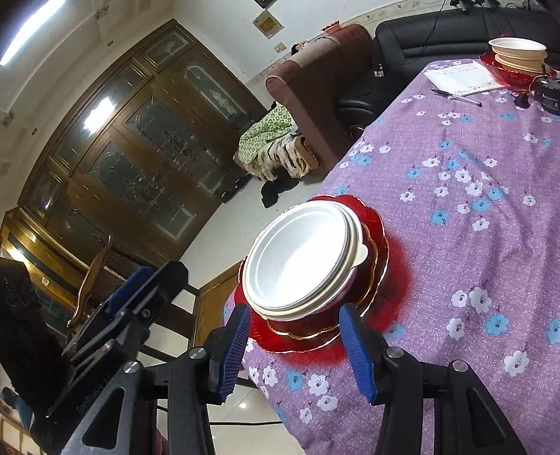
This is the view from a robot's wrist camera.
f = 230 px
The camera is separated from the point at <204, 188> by 297.2cm.
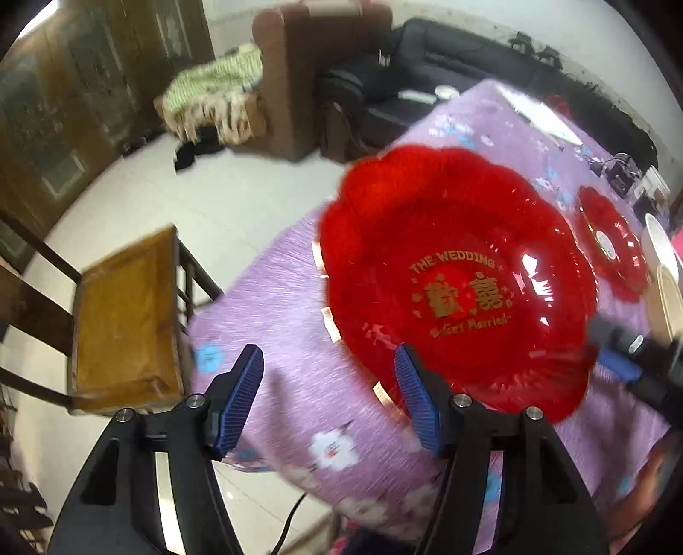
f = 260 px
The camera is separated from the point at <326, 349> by 14.6cm.
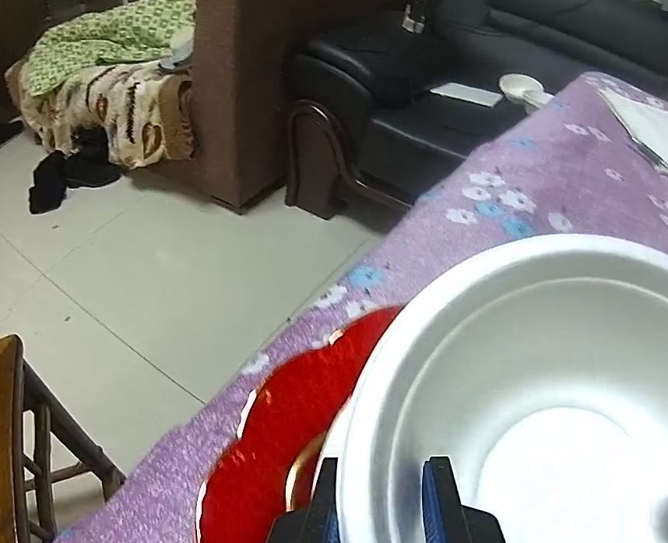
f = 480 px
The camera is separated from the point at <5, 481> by 41.0cm.
